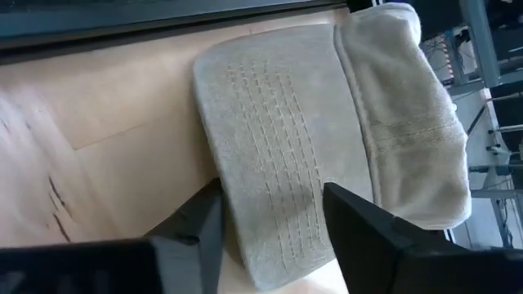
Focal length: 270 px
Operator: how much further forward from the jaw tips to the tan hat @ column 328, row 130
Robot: 21 millimeters
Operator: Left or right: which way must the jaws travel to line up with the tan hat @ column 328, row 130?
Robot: right
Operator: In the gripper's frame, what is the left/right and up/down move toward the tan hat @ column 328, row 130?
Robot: right: 20 millimeters, up: 22 millimeters
